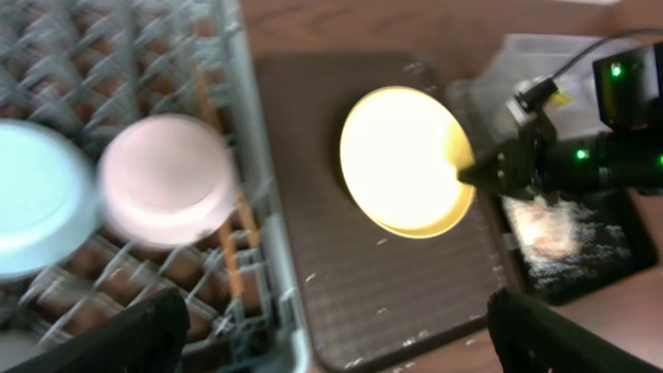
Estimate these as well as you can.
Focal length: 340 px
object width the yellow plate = 0.200 m.
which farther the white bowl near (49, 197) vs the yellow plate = The yellow plate.
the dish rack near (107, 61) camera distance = 0.362 m.
